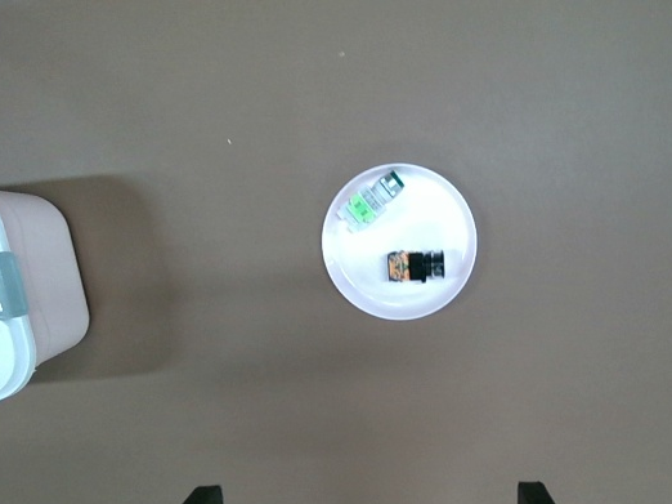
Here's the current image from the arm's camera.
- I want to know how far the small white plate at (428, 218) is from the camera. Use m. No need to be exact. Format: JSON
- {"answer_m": 0.60}
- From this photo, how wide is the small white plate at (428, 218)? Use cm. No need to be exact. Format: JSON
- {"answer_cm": 18}
